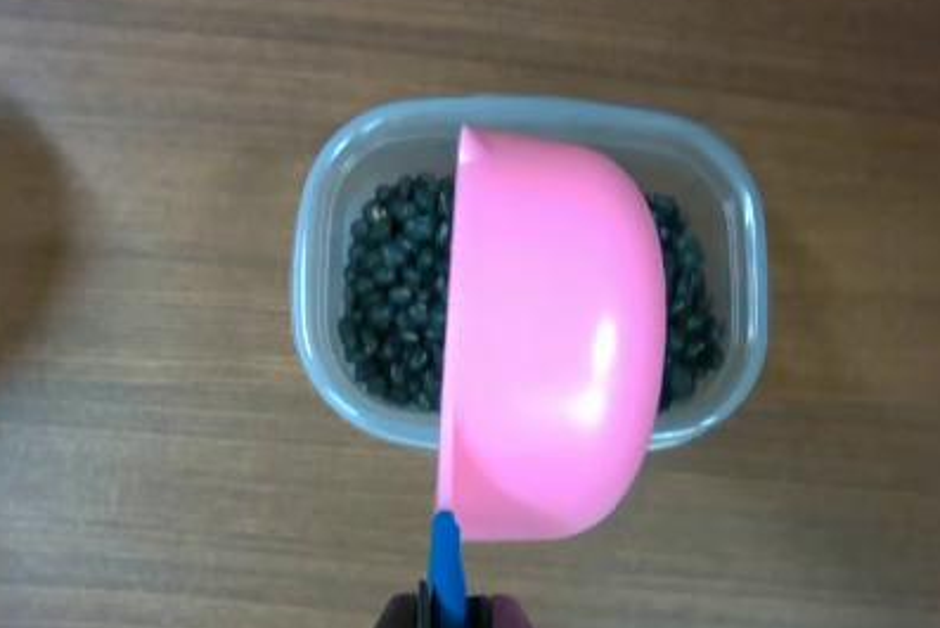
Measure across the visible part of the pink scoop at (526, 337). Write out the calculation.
Physical size ≈ 3.1 cm
Edge pixels: (448, 332), (663, 346)
Size in the image = √((663 − 448)² + (346 − 332)²) = 215 px
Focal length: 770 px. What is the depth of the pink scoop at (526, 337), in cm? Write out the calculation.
Depth = focal length × physical size ÷ size in the image = 770 × 3.1 ÷ 215 = 11.1 cm
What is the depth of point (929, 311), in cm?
34.9
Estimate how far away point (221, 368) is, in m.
0.319
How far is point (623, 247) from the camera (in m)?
0.111
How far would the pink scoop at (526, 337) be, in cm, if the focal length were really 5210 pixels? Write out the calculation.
Depth = focal length × physical size ÷ size in the image = 5210 × 3.1 ÷ 215 = 75.1 cm
